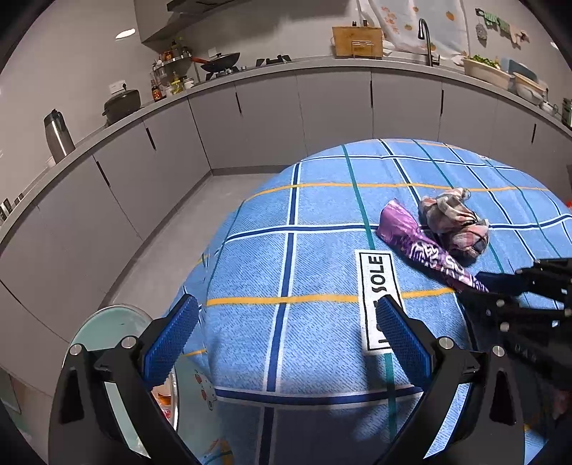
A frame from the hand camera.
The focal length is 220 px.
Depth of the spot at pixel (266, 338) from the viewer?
0.147 m
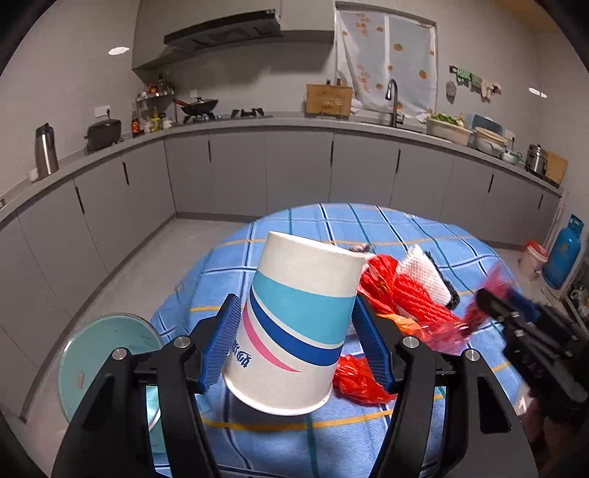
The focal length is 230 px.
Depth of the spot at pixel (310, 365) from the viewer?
0.093 m
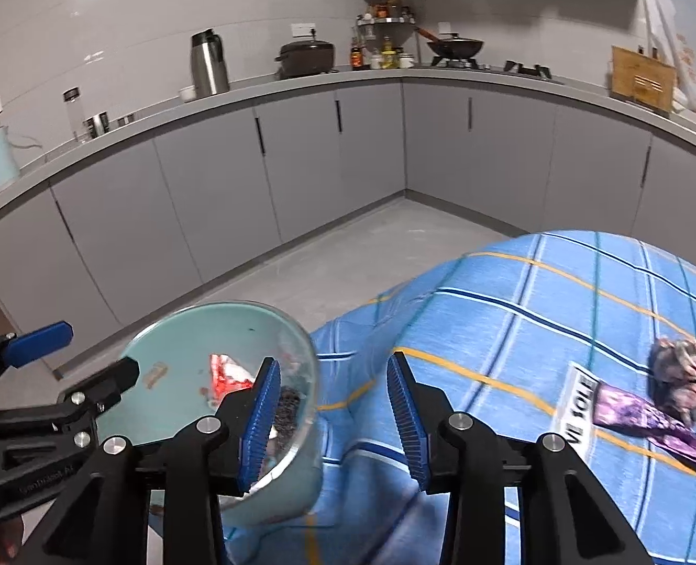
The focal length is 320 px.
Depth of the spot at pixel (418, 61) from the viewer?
1.808 m
